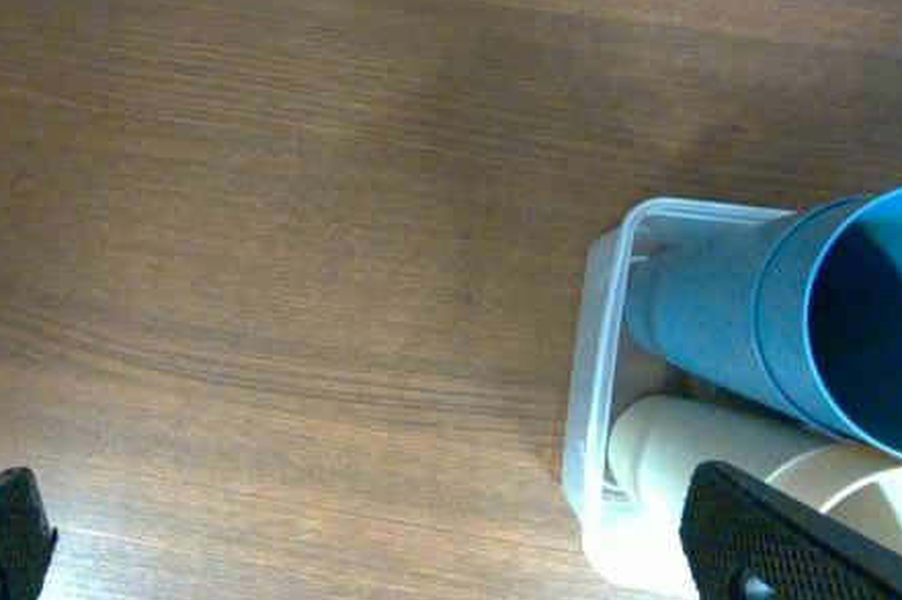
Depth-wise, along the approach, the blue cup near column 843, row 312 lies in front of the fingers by 18.8 cm.
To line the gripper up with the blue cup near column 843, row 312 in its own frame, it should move 21.3 cm to the right and 7.8 cm down.
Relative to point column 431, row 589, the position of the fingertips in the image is higher.
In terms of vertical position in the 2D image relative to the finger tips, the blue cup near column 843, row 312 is further up.
